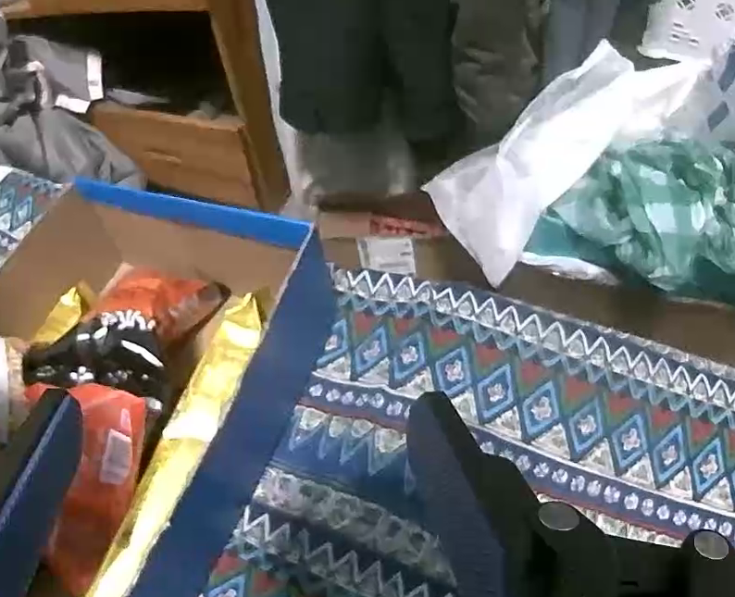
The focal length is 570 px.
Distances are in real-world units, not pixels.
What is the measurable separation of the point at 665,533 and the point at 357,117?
1.661ft

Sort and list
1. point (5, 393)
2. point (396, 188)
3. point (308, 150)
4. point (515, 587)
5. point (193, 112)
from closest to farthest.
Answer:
1. point (515, 587)
2. point (5, 393)
3. point (308, 150)
4. point (396, 188)
5. point (193, 112)

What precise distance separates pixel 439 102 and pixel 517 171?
0.124 m

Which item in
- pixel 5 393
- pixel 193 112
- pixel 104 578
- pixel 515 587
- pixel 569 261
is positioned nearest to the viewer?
pixel 515 587

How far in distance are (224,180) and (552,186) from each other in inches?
24.39

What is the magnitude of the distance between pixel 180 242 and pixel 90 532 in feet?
0.782

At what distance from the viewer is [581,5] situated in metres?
0.448

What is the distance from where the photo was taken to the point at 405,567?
0.333 metres

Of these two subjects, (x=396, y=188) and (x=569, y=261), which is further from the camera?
(x=396, y=188)

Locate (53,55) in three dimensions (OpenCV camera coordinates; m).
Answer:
(-0.572, -0.455, 0.879)

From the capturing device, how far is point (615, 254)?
0.474 m

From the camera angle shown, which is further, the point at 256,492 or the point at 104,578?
the point at 256,492

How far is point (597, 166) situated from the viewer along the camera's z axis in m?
0.490

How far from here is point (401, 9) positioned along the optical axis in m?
0.537

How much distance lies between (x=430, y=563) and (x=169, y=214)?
1.011 feet

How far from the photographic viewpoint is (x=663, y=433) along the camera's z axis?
1.217ft

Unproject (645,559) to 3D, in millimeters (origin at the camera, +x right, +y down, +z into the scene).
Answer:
(48, 43, 80)

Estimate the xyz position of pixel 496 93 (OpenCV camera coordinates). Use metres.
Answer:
(0.131, -0.192, 0.518)

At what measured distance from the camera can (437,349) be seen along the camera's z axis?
16.10 inches

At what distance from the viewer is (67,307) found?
1.406ft

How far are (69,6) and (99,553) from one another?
83.1 centimetres

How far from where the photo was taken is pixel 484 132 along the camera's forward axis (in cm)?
55.2

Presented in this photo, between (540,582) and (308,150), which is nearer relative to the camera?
(540,582)
